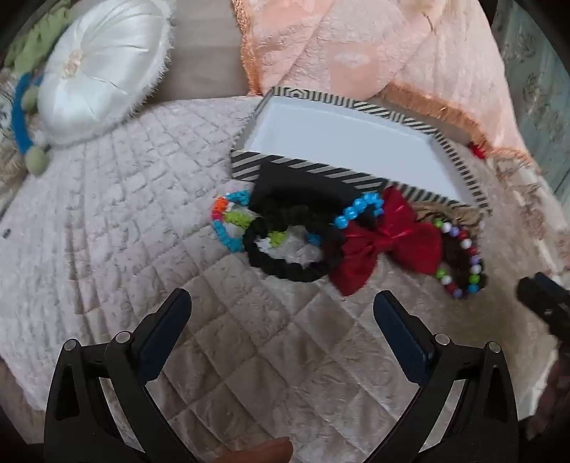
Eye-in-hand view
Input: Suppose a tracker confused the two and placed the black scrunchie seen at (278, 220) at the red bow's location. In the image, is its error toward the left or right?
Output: Right
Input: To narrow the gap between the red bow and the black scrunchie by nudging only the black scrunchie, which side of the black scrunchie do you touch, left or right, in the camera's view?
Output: Left
